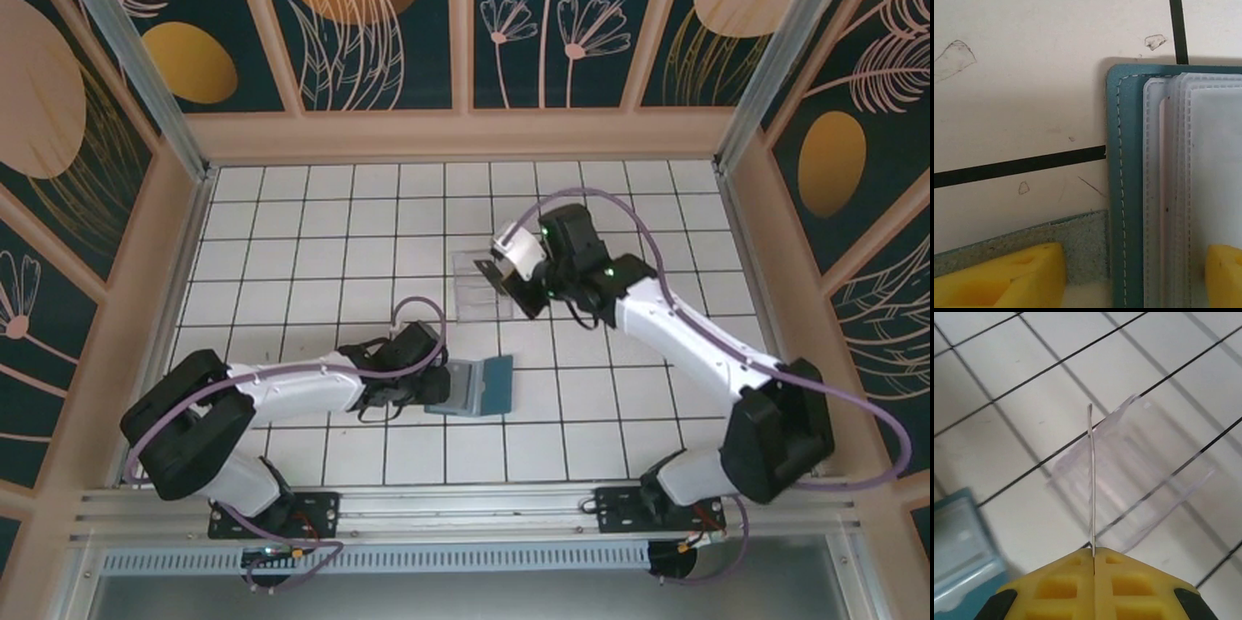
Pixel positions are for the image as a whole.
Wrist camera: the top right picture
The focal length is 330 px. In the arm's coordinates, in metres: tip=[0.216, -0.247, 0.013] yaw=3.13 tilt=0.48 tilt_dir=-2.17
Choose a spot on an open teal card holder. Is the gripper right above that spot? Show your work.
Open teal card holder: pixel (1124, 188)
Where the gripper would land: (1131, 257)
Gap right in the picture ≈ -0.002 m
Gap up in the picture ≈ 0.020 m
Picture right, in the arm's axes = (cos(yaw), sin(yaw)) = (cos(3.13), sin(3.13)) = (-1.000, 0.012)
Picture up, in the arm's axes = (-sin(yaw), cos(yaw)) = (-0.012, -1.000)
Move = gap right × picture right + gap up × picture up = -0.002 × (-1.000, 0.012) + 0.020 × (-0.012, -1.000) = (0.002, -0.020) m
Goal = tip + move = (0.216, -0.247) + (0.002, -0.020) = (0.218, -0.267) m
Length of the move = √(0.002² + (-0.020)²) = 0.02010 m
Lined up (within 0.02 m)? 0.02010 ≥ 0.02, so no
